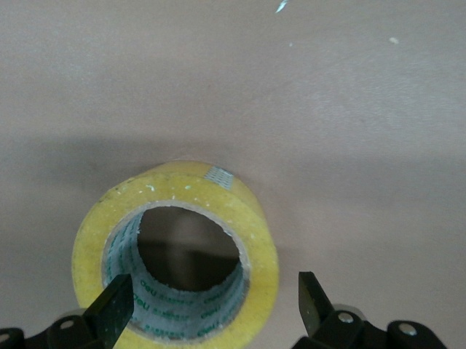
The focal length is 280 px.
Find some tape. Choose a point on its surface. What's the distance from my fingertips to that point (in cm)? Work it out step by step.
Where the fingertips would meet: at (216, 278), depth ~ 16.4 cm
Tape: at (222, 316), depth ~ 16.0 cm
Forward = object depth - fingertip depth = 16.0 - 16.4 = -0.4 cm
Right of the fingertips ~ 0.4 cm
Down from the fingertips ~ 2.1 cm
Total distance = sqrt(forward**2 + right**2 + down**2) = sqrt((-0.4)**2 + 0.4**2 + 2.1**2) = 2.2 cm
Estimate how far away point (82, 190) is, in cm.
17.8
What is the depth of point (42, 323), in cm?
19.4
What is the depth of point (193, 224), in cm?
18.3
